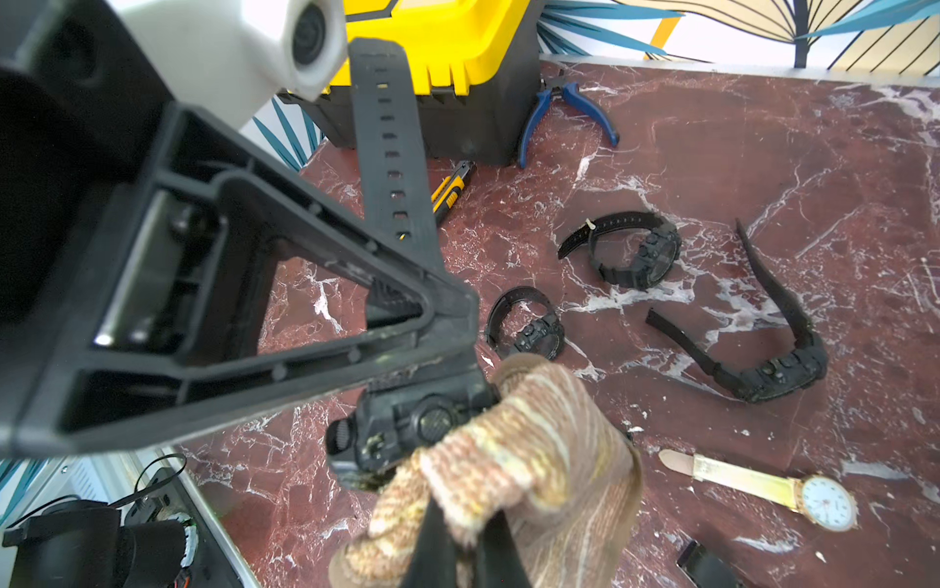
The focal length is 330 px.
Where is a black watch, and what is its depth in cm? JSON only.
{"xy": [657, 254], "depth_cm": 28.6}
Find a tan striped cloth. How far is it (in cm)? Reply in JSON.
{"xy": [559, 442], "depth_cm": 7.8}
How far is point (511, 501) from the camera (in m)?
0.069
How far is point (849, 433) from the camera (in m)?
0.239
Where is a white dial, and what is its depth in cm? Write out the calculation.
Position in the image: (827, 501)
Edge pixels: (817, 523), (839, 484)
Size in the image = √((839 − 817)² + (523 − 484)²) = 45 px
Real size ≈ 3.0 cm
Depth = focal length × real size / size in the image = 330 × 3.0 / 45 = 22.0 cm
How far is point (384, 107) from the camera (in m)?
0.113
